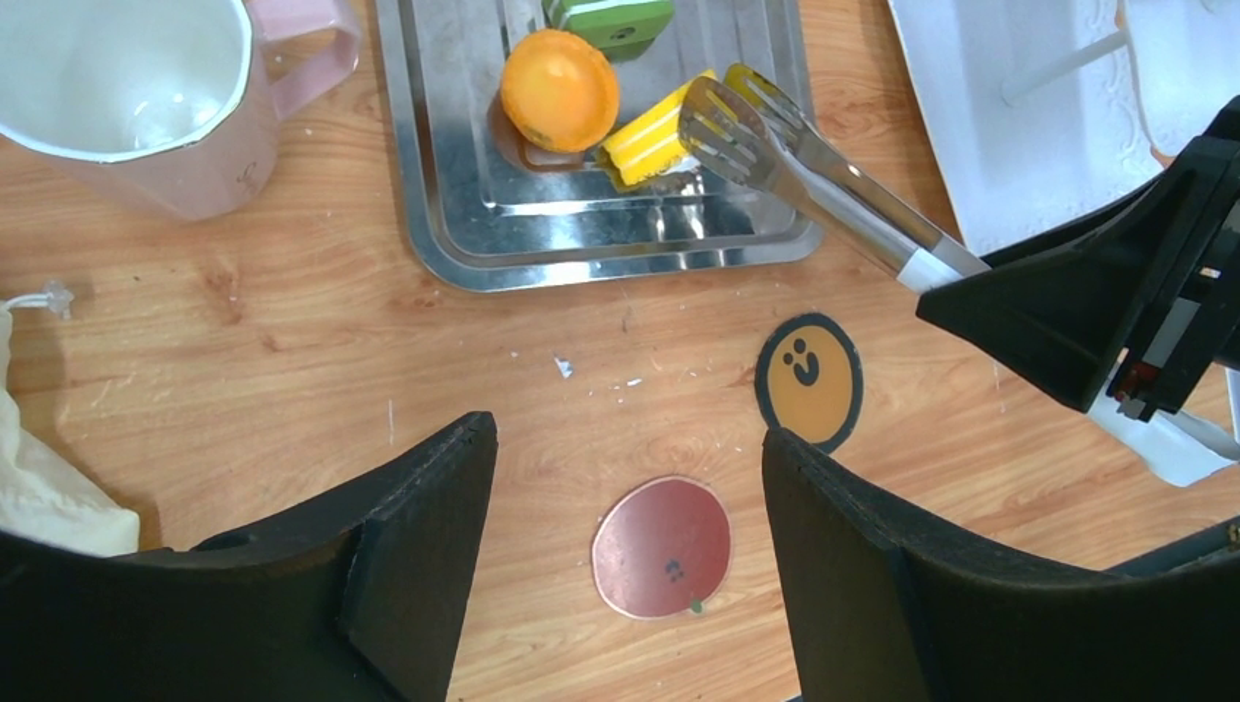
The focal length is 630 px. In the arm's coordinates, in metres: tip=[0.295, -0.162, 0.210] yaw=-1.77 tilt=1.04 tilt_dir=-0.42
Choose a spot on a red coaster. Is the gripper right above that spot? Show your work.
Red coaster: at (664, 533)
Going straight down, the gripper lands at: (497, 433)
Offset right in the image ≈ 0.099 m
Offset up in the image ≈ -0.055 m
Image right, in the arm's axes = (cos(yaw), sin(yaw)) = (cos(-1.77), sin(-1.77)) = (-0.198, -0.980)
Image up, in the arm's axes = (-sin(yaw), cos(yaw)) = (0.980, -0.198)
Move = offset right · image right + offset up · image up = 0.099 · (-0.198, -0.980) + (-0.055) · (0.980, -0.198) = (-0.074, -0.086) m
Target = tip + move = (0.295, -0.162) + (-0.074, -0.086) = (0.221, -0.248) m
Length of the move = √((-0.074)² + (-0.086)²) = 0.113 m
Lined up (within 0.02 m)? 0.113 ≥ 0.02, so no
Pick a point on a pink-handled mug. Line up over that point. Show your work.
Pink-handled mug: at (139, 95)
Going straight down, the gripper lands at: (497, 433)
Offset right in the image ≈ -0.165 m
Offset up in the image ≈ 0.141 m
Image right, in the arm's axes = (cos(yaw), sin(yaw)) = (cos(-1.77), sin(-1.77)) = (-0.198, -0.980)
Image up, in the arm's axes = (-sin(yaw), cos(yaw)) = (0.980, -0.198)
Move = offset right · image right + offset up · image up = -0.165 · (-0.198, -0.980) + 0.141 · (0.980, -0.198) = (0.171, 0.134) m
Target = tip + move = (0.295, -0.162) + (0.171, 0.134) = (0.466, -0.028) m
Length of the move = √(0.171² + 0.134²) = 0.217 m
Lined up before the move (within 0.02 m)? 0.217 ≥ 0.02, so no
